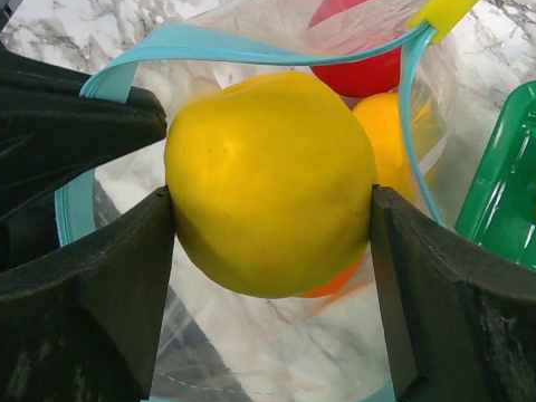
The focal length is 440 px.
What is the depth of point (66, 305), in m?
0.07
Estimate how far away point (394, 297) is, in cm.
11.2
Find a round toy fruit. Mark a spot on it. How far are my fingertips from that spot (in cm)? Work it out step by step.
Where the fingertips would meet: pixel (280, 198), depth ≈ 14.9 cm
Round toy fruit: pixel (270, 170), depth ≈ 12.2 cm
Ahead = object depth − fingertip depth = 12.2 − 14.9 = -2.7 cm
Right of the fingertips ≈ -0.2 cm
Down from the fingertips ≈ -1.1 cm
Straight-line distance = √(ahead² + right² + down²) = √((-2.7)² + (-0.2)² + (-1.1)²) = 2.9 cm
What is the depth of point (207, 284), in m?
0.37
